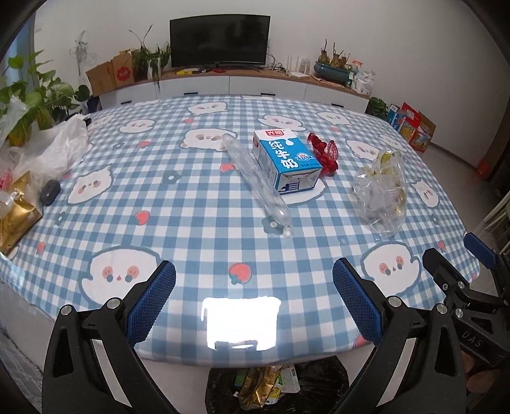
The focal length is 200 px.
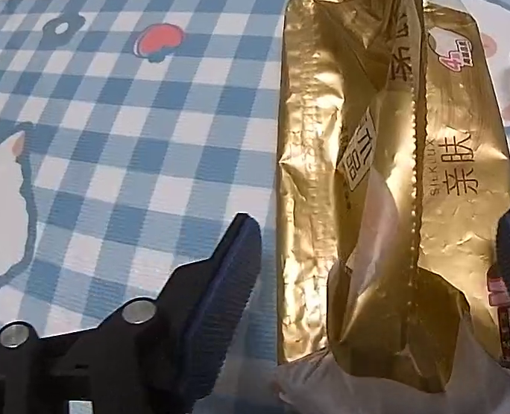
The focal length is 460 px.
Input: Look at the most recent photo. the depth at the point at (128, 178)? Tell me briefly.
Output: Approximately 17.5 cm.
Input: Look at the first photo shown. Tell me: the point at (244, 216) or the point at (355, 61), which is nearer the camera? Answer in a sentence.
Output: The point at (244, 216) is nearer.
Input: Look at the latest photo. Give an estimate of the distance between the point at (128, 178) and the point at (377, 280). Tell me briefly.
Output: Best guess: 12.8 cm.
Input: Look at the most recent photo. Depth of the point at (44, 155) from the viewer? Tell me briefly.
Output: Somewhere near 18.9 cm.
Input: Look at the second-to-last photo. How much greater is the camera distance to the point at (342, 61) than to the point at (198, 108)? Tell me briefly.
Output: 68.1 cm.
